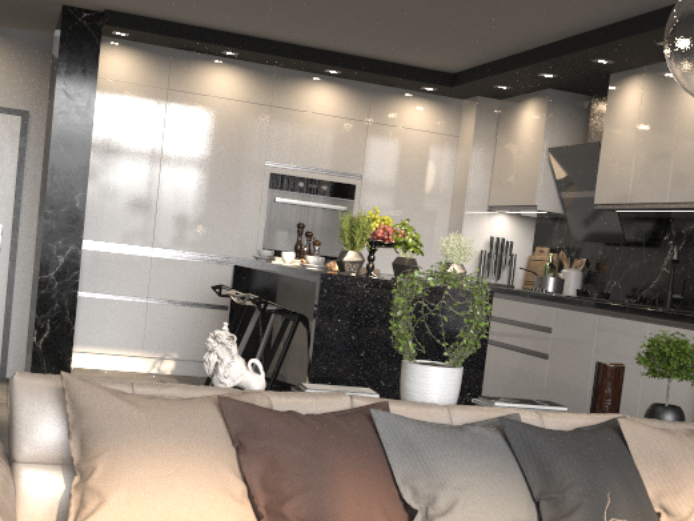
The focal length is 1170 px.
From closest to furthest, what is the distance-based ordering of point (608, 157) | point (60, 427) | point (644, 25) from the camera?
1. point (60, 427)
2. point (644, 25)
3. point (608, 157)

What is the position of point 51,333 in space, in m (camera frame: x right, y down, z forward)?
(-1.96, 0.50, 8.01)

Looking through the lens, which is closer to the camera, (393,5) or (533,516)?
(533,516)

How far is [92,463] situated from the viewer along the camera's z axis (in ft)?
10.1

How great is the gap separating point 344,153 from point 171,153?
4.16ft

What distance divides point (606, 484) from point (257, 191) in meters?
5.62

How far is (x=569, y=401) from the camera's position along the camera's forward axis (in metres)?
6.83

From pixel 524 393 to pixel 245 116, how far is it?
9.57 feet

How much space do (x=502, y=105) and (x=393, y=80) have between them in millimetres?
854

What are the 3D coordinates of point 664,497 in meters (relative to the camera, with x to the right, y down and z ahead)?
(0.98, 0.73, 3.50)

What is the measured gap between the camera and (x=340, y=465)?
10.4 feet

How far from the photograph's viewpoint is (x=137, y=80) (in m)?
8.45

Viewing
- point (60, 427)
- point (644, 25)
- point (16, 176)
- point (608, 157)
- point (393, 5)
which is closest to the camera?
point (60, 427)

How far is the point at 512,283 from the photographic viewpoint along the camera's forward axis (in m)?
8.88

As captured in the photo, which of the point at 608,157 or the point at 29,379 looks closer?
the point at 29,379

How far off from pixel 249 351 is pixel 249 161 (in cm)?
160

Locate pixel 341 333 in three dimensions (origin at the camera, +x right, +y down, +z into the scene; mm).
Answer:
(-24, 354, 5626)

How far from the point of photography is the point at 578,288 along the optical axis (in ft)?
26.4

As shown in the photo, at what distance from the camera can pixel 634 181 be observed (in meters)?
6.76

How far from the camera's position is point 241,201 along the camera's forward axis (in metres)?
8.67

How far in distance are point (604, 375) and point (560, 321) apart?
2.92 m

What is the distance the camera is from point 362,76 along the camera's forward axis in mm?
8648

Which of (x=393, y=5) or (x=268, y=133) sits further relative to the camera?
(x=268, y=133)
